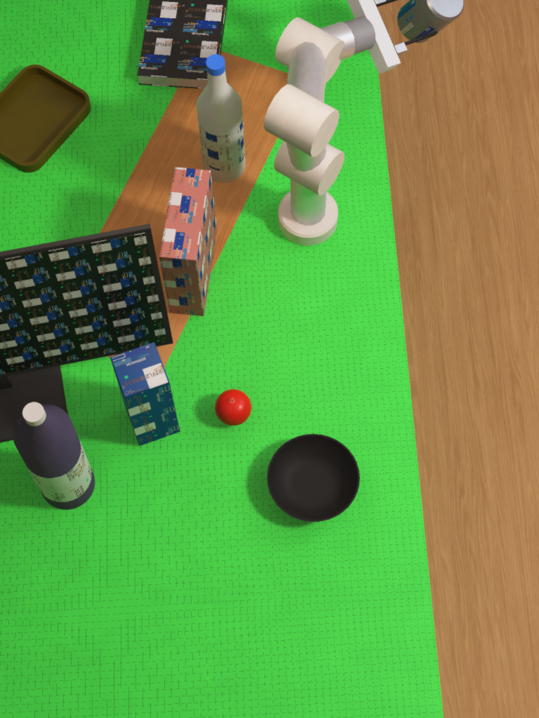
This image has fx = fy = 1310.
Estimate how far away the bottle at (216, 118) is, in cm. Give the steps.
Real span ≈ 7.4 cm
Endpoints: (198, 119), (242, 117)
Apparent span = √((242 - 198)² + (119 - 117)²) = 44 px
Distance = focal length · real span / apparent span = 1310 · 7.4 / 44 = 220.3 cm
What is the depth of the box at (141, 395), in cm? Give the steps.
Real span ≈ 7.4 cm
Endpoints: (123, 401), (170, 386)
Apparent span = √((170 - 123)² + (401 - 386)²) = 49 px
Distance = focal length · real span / apparent span = 1310 · 7.4 / 49 = 197.8 cm
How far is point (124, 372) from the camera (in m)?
1.972
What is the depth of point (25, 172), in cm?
236.5
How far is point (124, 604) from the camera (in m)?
2.040
